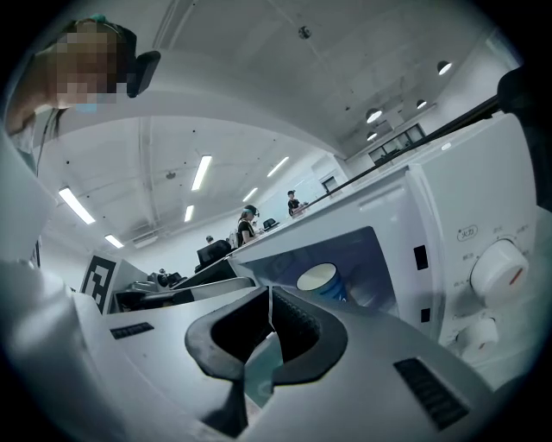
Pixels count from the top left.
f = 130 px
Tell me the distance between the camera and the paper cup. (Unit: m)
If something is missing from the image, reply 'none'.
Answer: 0.18
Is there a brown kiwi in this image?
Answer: No.
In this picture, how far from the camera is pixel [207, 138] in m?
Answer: 2.42
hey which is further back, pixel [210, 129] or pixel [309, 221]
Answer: pixel [210, 129]
